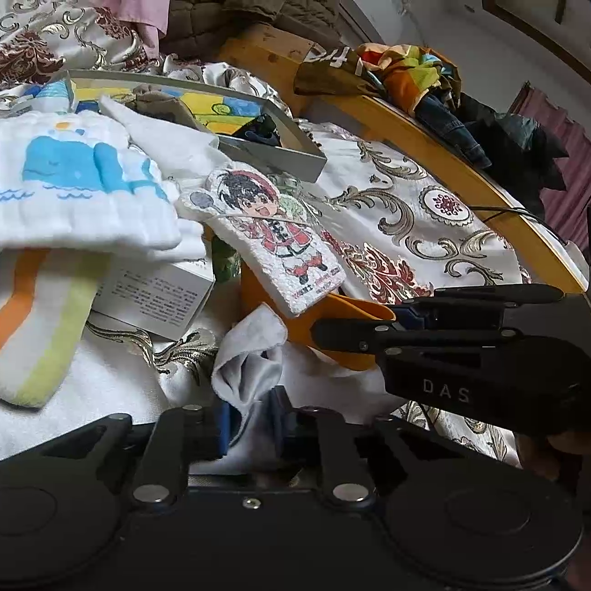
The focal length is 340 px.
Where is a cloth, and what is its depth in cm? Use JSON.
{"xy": [243, 208], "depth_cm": 17.9}
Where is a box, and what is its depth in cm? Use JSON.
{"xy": [157, 298], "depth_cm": 16.7}
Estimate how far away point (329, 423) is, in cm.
9.3
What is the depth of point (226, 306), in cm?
21.1
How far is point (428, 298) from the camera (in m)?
0.18
